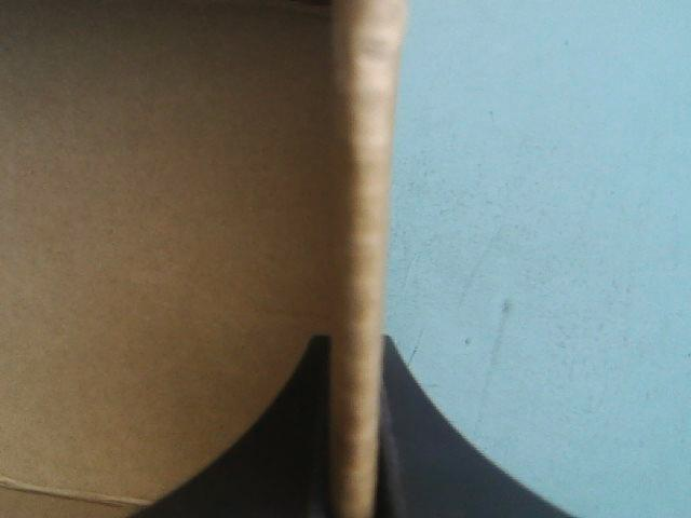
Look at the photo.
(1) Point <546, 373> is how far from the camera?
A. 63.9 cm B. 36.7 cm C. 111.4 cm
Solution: B
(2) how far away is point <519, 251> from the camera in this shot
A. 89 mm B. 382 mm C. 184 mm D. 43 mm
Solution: B
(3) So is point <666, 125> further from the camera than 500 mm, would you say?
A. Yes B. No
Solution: B
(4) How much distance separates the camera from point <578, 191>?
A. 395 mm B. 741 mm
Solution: A
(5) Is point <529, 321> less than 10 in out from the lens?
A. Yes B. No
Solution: B
